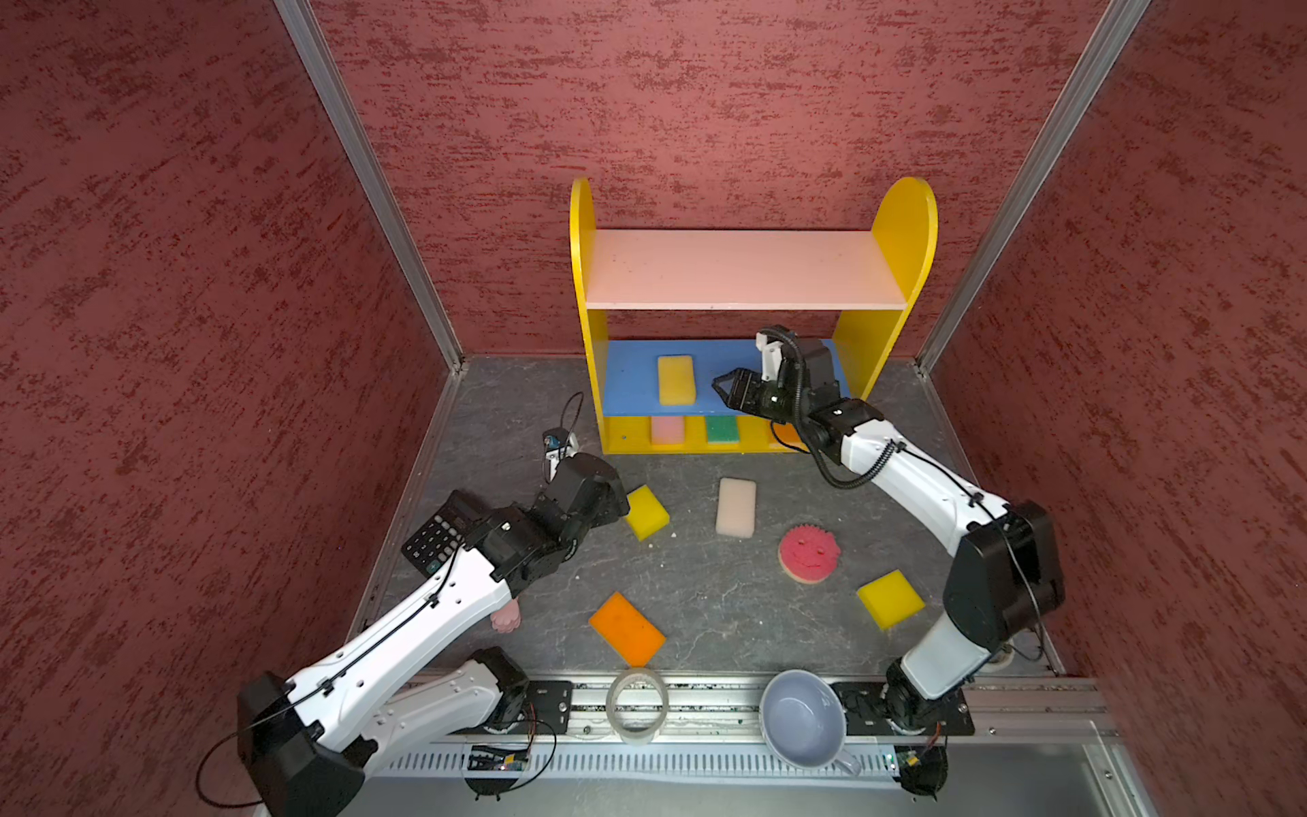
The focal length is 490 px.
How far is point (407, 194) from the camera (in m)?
0.95
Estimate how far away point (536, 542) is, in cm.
51.0
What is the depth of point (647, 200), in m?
0.94
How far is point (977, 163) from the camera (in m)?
0.90
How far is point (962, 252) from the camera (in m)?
1.05
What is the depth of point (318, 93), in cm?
78.8
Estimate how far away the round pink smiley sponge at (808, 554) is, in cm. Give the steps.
Endpoints: (795, 579), (820, 528)
Actual size ≈ 10.5 cm
Size in pixels = sqrt((820 - 795)^2 + (579 - 528)^2) = 57 px
Depth = focal length * actual size / size in pixels = 490 * 10.5 / 57 = 90.3 cm
